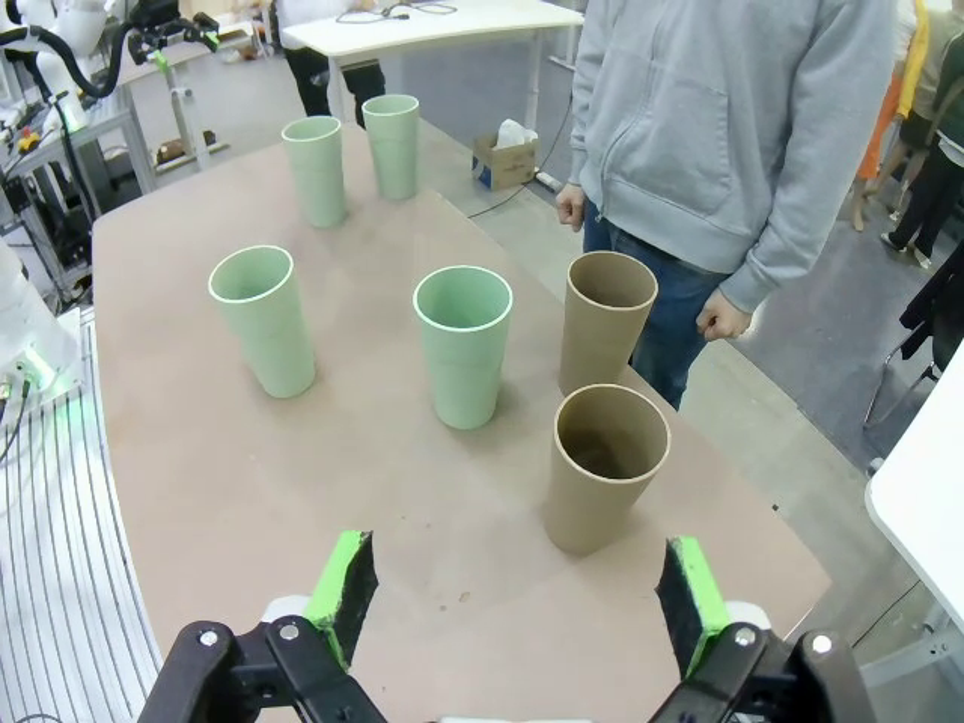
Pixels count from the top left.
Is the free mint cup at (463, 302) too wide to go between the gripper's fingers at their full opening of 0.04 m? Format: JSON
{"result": true}
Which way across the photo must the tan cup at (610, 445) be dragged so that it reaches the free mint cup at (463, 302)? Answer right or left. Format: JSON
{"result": "left"}
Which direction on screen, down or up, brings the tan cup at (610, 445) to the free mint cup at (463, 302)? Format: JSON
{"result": "up"}
